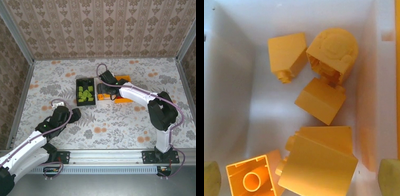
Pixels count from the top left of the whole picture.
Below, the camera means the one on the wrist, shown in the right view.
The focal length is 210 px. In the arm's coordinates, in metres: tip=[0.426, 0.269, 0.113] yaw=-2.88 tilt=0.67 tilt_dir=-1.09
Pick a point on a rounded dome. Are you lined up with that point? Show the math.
Rounded dome: at (332, 54)
Going straight down, the gripper lands at: (307, 161)
Gap right in the image ≈ 0.019 m
Gap up in the image ≈ 0.071 m
Image right, in the arm's axes = (cos(yaw), sin(yaw)) = (cos(-2.88), sin(-2.88)) = (-0.966, -0.259)
Image up, in the arm's axes = (-sin(yaw), cos(yaw)) = (0.259, -0.966)
Move = gap right × image right + gap up × image up = 0.019 × (-0.966, -0.259) + 0.071 × (0.259, -0.966) = (0.000, -0.074) m
New position = tip + move = (0.426, 0.269) + (0.000, -0.074) = (0.426, 0.195) m
Length of the move = √(0.000² + (-0.074)²) = 0.074 m
Lined up (within 0.02 m)? 0.074 ≥ 0.02, so no
